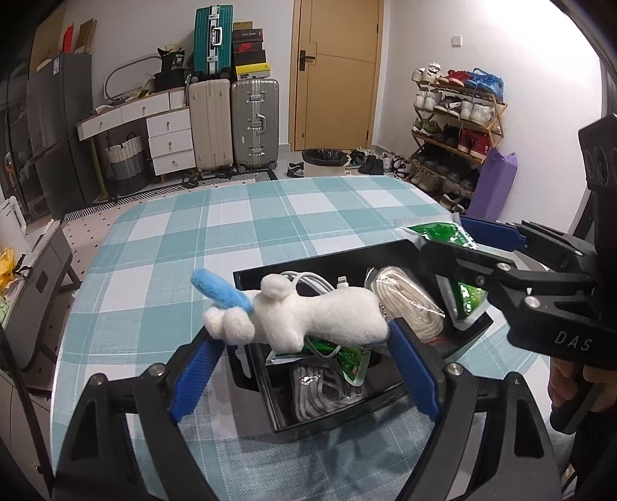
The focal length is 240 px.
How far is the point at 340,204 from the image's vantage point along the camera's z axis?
1.406ft

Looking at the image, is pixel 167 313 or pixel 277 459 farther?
pixel 167 313

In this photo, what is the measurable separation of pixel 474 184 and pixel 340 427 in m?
1.551

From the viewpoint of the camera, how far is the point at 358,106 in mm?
2089

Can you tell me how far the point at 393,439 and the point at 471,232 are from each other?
174 millimetres

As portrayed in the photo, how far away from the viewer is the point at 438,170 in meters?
1.377

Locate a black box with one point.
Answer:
[328,424]

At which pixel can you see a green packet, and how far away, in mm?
(351, 355), 154 mm

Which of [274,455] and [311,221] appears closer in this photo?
[274,455]

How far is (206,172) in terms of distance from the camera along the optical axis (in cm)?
166.1

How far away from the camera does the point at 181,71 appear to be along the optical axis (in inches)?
44.25

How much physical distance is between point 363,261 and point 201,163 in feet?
5.808

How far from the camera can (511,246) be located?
126 millimetres

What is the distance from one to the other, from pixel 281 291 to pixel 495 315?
0.299 meters

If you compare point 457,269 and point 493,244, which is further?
point 493,244

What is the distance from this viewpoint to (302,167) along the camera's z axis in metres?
1.564

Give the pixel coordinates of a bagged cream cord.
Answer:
[409, 301]

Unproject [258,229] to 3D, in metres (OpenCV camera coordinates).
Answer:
(-0.075, -0.041, 0.352)

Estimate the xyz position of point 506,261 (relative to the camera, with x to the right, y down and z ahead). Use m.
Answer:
(0.095, 0.002, 0.083)

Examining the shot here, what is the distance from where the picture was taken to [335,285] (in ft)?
0.728

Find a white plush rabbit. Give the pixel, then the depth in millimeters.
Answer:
(309, 312), 112 millimeters

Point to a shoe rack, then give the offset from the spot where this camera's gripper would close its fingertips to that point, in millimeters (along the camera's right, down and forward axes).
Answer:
(455, 116), offset (915, -901, 930)
